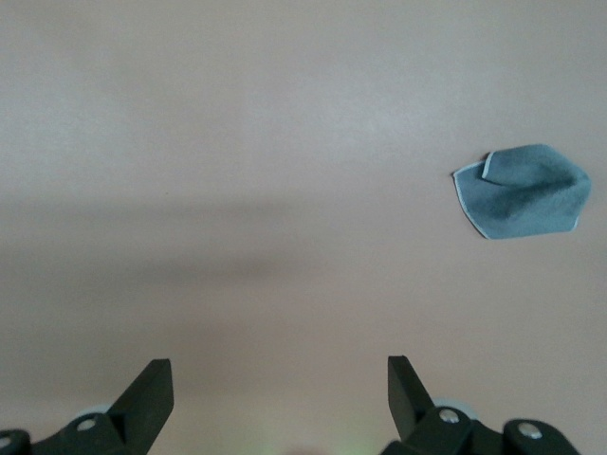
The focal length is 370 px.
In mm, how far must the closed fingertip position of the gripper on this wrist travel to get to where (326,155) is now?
457

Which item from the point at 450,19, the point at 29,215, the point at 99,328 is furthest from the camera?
the point at 99,328

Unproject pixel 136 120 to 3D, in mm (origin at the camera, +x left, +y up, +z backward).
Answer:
(268, 171, -577)

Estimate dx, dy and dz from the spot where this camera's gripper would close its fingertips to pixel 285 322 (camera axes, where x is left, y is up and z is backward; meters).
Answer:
(0.025, -0.104, -0.478)

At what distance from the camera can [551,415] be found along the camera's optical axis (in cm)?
67.0

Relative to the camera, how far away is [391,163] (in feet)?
1.918

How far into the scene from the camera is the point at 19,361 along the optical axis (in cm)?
66.3

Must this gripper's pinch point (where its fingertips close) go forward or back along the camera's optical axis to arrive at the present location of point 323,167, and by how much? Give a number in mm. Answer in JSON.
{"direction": "forward", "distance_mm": 423}

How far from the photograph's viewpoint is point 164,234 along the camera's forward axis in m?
0.613

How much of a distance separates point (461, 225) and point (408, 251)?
0.097 meters

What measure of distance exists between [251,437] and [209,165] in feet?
1.674

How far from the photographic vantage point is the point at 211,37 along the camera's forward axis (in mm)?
551

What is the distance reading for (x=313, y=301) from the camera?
633 millimetres

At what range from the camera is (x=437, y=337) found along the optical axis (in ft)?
2.109

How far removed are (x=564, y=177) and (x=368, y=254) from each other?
12.09 inches

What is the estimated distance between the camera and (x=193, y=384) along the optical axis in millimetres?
669

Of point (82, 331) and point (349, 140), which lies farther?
point (82, 331)

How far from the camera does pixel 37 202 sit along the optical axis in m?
0.604

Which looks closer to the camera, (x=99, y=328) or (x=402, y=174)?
(x=402, y=174)

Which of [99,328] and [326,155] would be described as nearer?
[326,155]

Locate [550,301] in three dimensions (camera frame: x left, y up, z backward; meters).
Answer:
(-0.422, -0.126, -0.626)

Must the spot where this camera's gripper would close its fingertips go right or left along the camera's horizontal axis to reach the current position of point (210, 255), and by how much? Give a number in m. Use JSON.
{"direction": "left", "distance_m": 0.151}

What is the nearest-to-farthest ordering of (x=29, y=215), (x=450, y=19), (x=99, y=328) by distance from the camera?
(x=450, y=19) → (x=29, y=215) → (x=99, y=328)

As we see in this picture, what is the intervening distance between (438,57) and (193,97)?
1.245 feet

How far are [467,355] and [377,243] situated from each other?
26.7 centimetres

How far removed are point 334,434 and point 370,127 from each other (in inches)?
22.03

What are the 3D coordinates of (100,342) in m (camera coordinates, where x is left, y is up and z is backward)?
(0.370, -0.205, -0.655)
